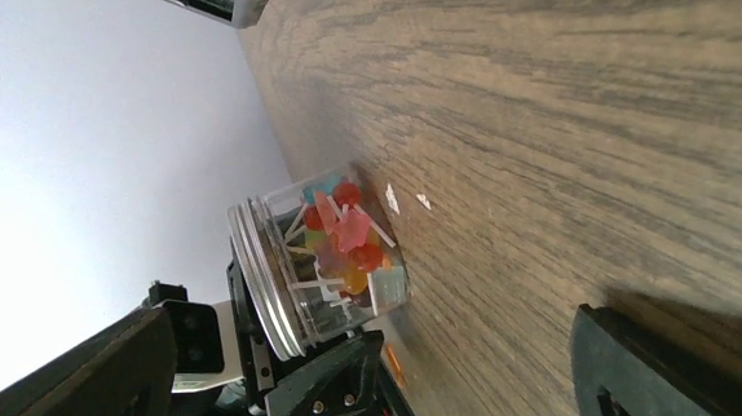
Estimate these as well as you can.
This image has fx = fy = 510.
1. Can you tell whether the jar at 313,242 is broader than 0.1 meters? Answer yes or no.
no
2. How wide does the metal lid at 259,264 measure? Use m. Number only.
0.016
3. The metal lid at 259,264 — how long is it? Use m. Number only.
0.076
